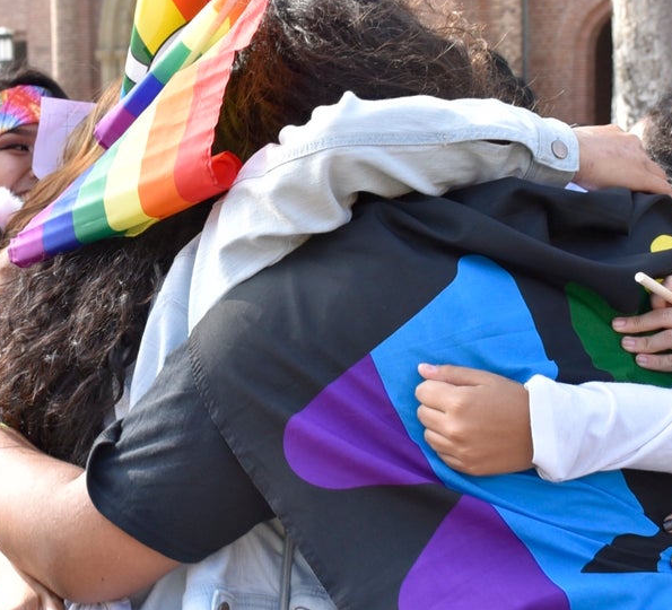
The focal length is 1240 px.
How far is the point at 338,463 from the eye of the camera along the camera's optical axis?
1451 mm

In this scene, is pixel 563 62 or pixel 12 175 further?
pixel 563 62

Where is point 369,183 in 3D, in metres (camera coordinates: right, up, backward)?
(0.04, 0.15, -1.50)

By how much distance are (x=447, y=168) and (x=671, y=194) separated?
424 millimetres

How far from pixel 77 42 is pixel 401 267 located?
21522mm

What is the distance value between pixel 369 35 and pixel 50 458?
2.39ft

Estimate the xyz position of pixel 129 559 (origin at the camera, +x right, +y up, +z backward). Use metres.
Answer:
(-0.25, -0.31, -1.52)

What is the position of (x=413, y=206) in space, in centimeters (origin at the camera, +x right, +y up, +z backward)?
(10, 12, -153)

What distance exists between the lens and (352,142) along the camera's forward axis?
147cm

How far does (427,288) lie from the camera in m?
1.47

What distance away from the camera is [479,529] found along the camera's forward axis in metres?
1.47

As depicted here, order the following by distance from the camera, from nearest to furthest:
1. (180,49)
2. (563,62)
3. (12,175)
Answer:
(180,49) < (12,175) < (563,62)

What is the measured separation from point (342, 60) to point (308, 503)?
24.5 inches

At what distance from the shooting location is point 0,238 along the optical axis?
7.75ft

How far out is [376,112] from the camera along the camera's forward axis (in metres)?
1.48

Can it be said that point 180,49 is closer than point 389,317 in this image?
No

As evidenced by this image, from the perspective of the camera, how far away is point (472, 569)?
145cm

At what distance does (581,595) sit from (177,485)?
1.60ft

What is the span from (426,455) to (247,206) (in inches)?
14.7

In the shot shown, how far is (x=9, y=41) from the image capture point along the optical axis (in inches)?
560

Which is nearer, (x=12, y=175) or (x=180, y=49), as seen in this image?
(x=180, y=49)

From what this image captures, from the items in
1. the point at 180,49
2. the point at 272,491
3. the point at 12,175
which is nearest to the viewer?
the point at 272,491

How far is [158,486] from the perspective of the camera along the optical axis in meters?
1.47
